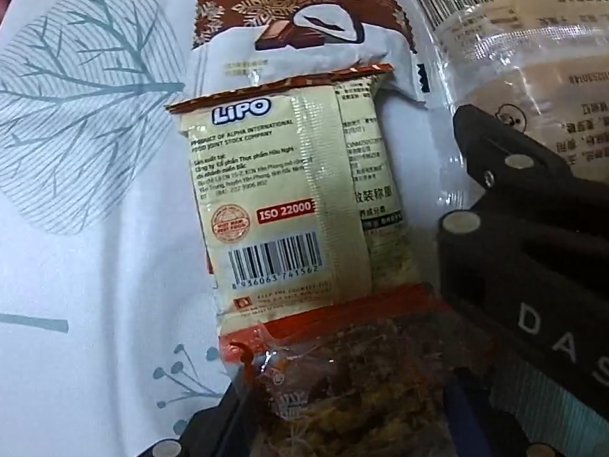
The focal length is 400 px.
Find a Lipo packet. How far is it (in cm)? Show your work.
Pixel: (295, 190)
Edge pixels: (203, 229), (396, 186)
Span in pixels = √((396 − 203)² + (229 − 186)²) = 198 px
Actual span ≈ 5.8 cm
Distance = focal length × actual span / span in pixels = 400 × 5.8 / 198 = 11.7 cm
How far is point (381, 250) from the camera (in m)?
0.119
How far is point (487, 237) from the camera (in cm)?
6.7
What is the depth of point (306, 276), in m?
0.114
